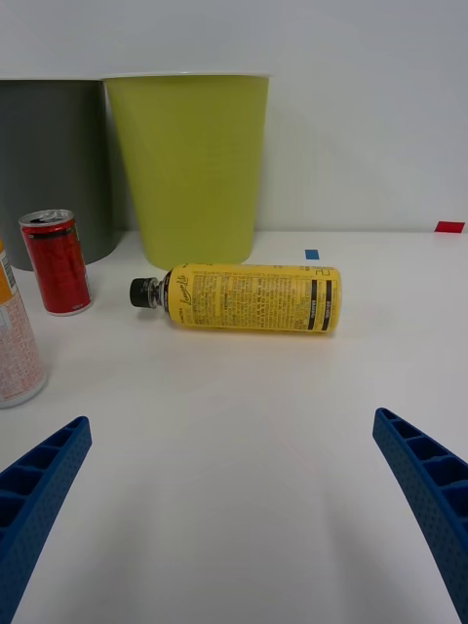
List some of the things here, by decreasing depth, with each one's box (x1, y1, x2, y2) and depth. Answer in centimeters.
- dark gray trash bin: [0, 80, 115, 270], 44.7 cm
- yellow-green trash bin: [105, 73, 268, 269], 42.0 cm
- red soda can: [20, 210, 92, 316], 37.7 cm
- yellow bottle: [130, 264, 341, 332], 35.4 cm

